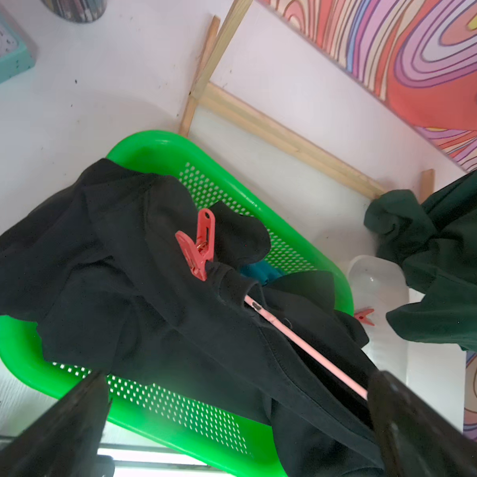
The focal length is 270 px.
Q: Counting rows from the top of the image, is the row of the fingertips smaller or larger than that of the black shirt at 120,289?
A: larger
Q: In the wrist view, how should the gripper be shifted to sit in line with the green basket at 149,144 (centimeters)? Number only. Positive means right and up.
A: (-9.4, 3.9)
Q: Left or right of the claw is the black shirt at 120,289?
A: left
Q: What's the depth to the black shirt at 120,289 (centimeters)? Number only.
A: 24.8
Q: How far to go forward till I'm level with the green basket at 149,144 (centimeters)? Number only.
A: 24.0
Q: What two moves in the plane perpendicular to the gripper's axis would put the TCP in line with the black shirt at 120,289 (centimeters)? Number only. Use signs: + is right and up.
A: (-10.7, -6.7)
